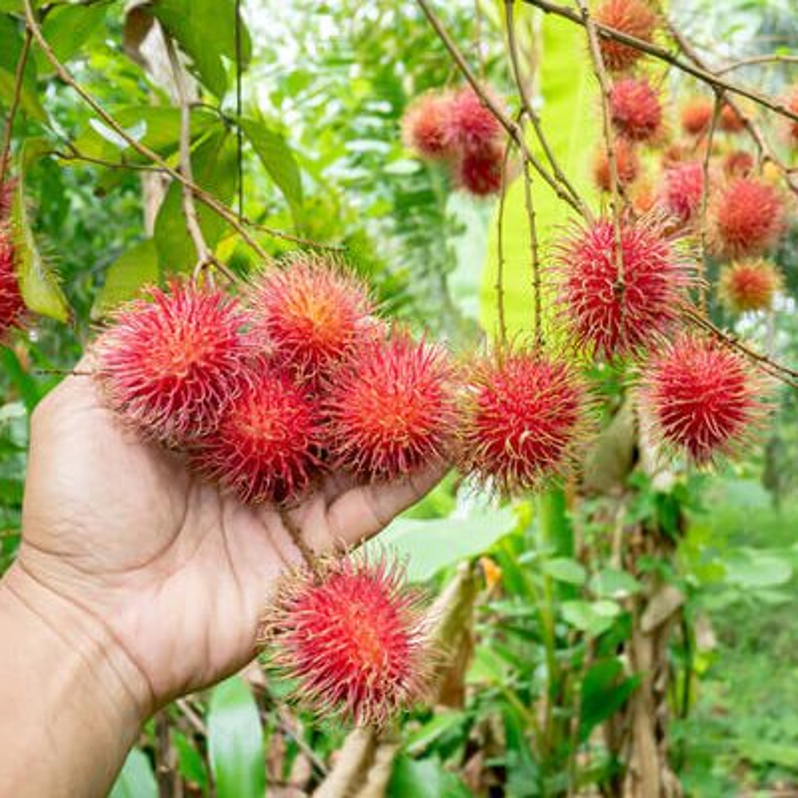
- the red rambutan located at [352, 639] depth estimate: 51.4 cm
- depth to the surface at [168, 581]: 58.9 cm
- deeper object, the surface at [615, 278] vs the surface at [645, 126]: the surface at [645, 126]
